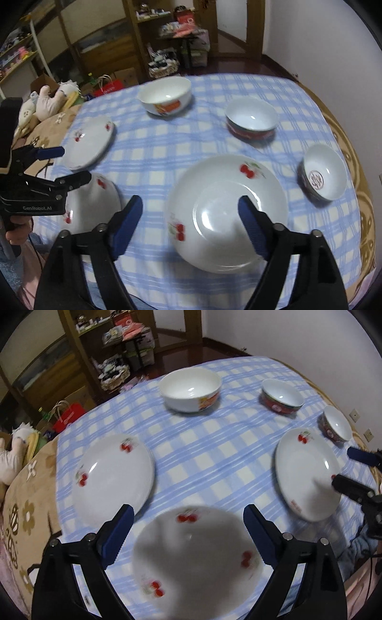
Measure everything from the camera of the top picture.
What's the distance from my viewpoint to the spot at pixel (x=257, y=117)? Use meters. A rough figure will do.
0.29 m
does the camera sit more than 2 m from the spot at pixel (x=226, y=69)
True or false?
false
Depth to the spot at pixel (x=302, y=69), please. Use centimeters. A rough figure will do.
96 cm
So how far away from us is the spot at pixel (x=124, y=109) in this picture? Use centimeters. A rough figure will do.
40 cm
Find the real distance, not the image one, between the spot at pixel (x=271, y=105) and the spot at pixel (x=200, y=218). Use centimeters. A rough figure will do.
26 cm
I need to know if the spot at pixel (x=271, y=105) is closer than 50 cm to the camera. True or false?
true
